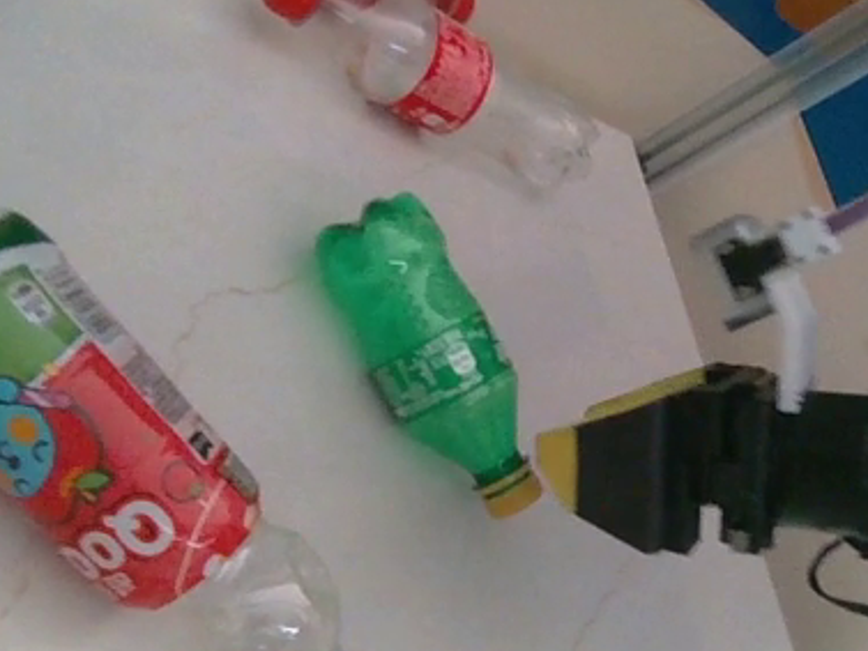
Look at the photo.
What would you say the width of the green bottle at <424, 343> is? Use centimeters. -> 6.3cm
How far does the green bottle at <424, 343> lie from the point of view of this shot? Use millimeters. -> 415mm
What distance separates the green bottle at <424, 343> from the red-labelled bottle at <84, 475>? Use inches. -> 7.0in
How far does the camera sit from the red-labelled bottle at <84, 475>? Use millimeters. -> 266mm
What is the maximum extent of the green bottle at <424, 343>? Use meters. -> 0.146m
